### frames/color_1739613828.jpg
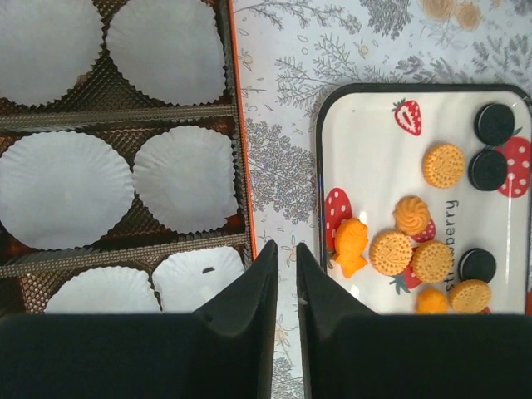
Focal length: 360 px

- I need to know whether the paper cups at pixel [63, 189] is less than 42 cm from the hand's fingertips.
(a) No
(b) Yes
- b
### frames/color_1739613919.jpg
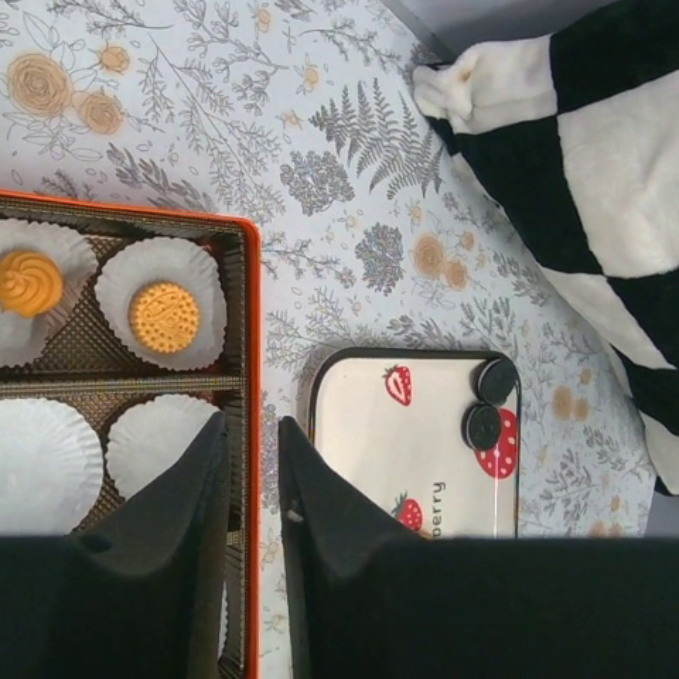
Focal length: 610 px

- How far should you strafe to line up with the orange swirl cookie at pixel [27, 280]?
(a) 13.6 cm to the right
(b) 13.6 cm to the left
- b
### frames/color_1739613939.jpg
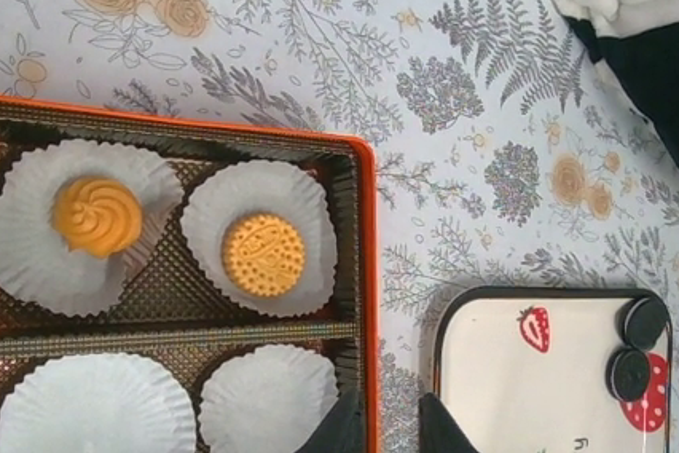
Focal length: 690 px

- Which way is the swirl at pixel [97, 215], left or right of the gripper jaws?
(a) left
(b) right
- a
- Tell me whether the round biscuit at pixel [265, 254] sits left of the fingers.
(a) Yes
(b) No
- a
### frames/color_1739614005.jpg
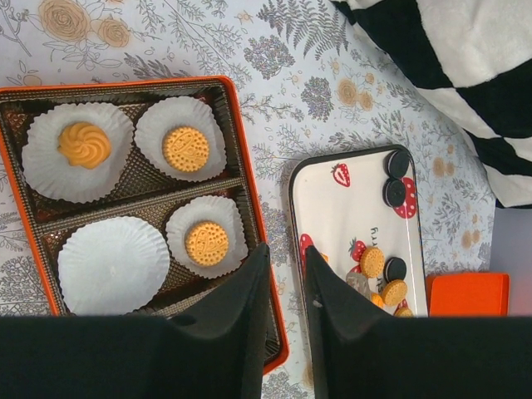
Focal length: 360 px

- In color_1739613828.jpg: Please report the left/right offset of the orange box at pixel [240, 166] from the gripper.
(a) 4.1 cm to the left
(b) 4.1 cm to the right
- a
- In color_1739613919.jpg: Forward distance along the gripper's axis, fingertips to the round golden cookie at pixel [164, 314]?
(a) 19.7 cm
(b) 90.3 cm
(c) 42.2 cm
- a
